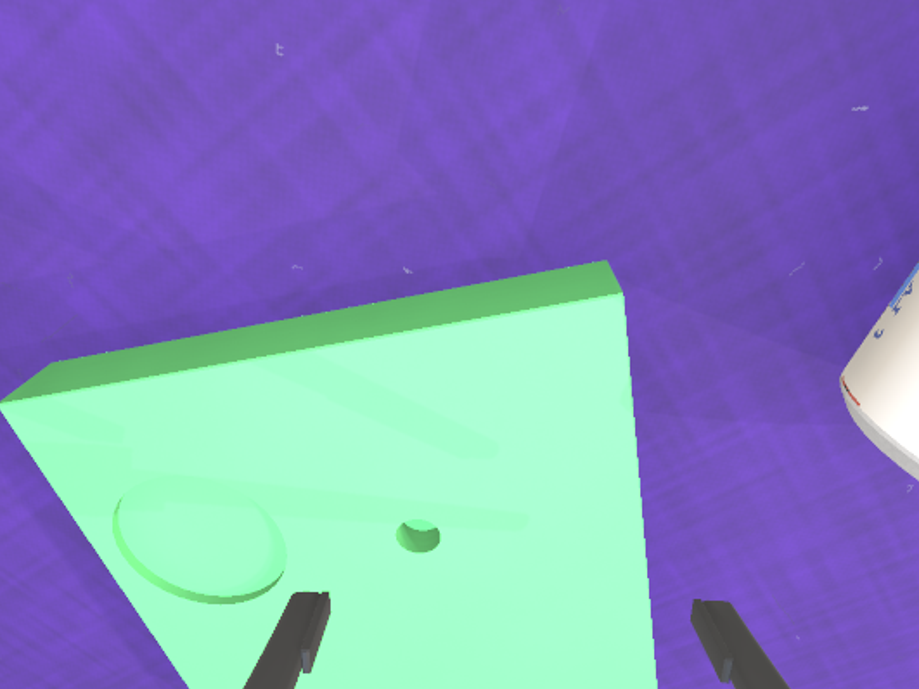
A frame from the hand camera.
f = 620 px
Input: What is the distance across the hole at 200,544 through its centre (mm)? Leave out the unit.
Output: 49
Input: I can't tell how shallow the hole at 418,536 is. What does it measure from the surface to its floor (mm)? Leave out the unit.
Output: 9
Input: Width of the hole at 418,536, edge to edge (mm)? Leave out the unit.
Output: 12
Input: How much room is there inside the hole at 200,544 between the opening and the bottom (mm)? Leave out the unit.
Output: 3
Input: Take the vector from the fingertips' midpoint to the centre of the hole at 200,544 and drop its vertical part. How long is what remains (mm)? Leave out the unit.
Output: 87
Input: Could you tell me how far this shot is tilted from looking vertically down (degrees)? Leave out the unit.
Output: 26
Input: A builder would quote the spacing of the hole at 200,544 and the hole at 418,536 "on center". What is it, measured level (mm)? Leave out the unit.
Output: 62
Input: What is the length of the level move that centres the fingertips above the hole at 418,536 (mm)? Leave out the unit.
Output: 26
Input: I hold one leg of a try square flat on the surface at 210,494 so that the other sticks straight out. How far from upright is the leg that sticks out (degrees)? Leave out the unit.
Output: 0
